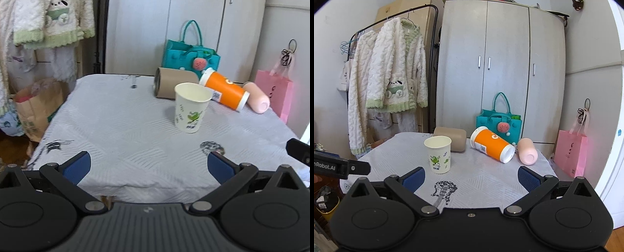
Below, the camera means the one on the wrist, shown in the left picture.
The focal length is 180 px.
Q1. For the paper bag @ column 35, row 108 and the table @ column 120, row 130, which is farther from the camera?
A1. paper bag

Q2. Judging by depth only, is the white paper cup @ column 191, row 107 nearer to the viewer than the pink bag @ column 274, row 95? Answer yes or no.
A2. yes

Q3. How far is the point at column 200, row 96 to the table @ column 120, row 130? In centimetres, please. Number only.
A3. 16.4

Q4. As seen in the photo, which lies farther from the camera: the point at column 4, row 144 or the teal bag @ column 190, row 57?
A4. point at column 4, row 144

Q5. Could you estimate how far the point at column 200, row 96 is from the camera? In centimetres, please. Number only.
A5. 33.9

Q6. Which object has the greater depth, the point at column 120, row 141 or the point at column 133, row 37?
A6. point at column 133, row 37

